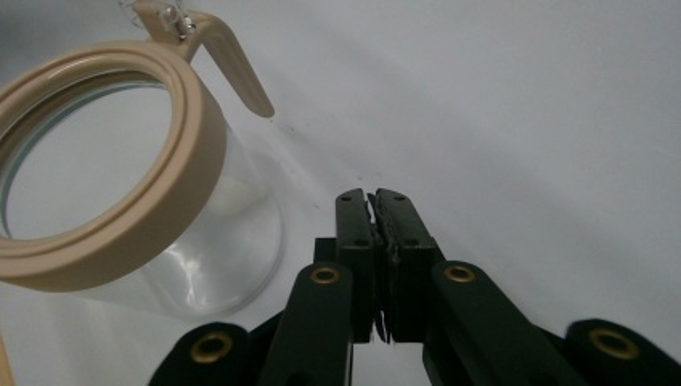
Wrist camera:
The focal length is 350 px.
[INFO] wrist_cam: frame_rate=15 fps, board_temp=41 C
Input: Between point 495,230 and point 468,63, what's closest to the camera?
Output: Point 495,230
Input: How distant is the jar at 146,200 from point 643,23, in meters?
Output: 0.271m
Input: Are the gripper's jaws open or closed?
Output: closed, or nearly so
Input: What is the distance between the camera and point 643,23, in meters?
Output: 0.201m
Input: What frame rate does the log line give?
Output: 15 fps
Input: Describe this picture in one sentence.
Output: A black robot gripper points towards a plain pale surface, with a clear jar that has a beige rim and clasp to its left.
Input: Quick one: the jar at 146,200 nearer the lens than point 485,221? Answer yes or no.
Output: Yes
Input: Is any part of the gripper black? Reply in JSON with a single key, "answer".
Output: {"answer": "yes"}
